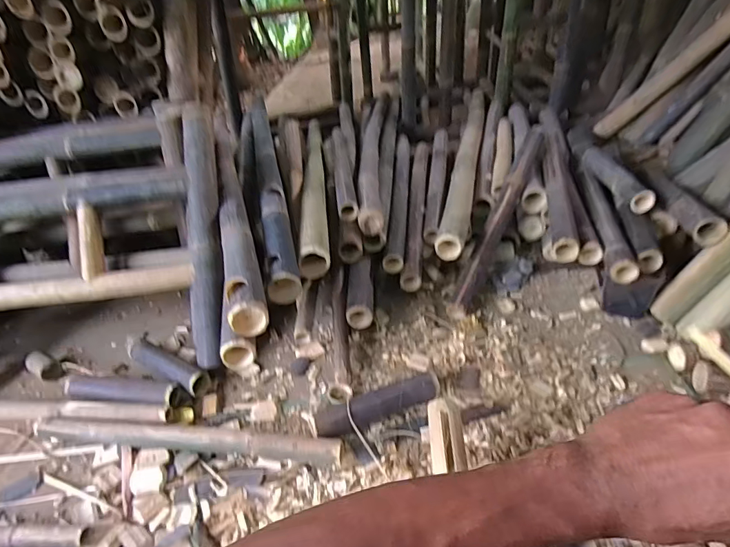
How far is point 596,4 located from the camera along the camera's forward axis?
7.726ft

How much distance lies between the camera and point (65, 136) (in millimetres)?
1108

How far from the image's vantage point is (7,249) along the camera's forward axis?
1.142 m

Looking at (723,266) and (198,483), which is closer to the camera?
(198,483)

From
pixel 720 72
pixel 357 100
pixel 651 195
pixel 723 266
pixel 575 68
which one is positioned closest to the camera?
pixel 723 266

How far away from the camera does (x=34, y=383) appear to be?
986 millimetres

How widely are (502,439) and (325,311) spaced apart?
52.8cm

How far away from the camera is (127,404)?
2.933ft

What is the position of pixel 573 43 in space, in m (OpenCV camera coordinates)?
(0.868, -0.969, 1.925)

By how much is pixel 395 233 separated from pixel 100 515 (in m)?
0.879

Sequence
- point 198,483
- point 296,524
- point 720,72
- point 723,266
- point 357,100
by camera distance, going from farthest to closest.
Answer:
point 357,100, point 720,72, point 723,266, point 198,483, point 296,524

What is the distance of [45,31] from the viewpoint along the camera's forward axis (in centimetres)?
109.2

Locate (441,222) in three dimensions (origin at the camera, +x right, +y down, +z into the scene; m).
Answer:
(0.197, -0.133, 1.175)

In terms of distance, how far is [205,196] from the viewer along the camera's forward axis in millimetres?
1011

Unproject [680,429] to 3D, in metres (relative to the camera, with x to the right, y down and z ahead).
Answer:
(0.190, 0.095, 0.285)

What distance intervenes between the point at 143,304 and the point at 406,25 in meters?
1.537

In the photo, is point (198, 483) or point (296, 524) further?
point (198, 483)

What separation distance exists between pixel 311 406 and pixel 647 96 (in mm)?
1801

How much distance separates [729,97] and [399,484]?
1.810m

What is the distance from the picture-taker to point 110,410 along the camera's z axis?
0.876m

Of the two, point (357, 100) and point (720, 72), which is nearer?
point (720, 72)

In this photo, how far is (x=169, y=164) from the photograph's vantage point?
1.120 metres

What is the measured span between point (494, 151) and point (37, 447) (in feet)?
5.063
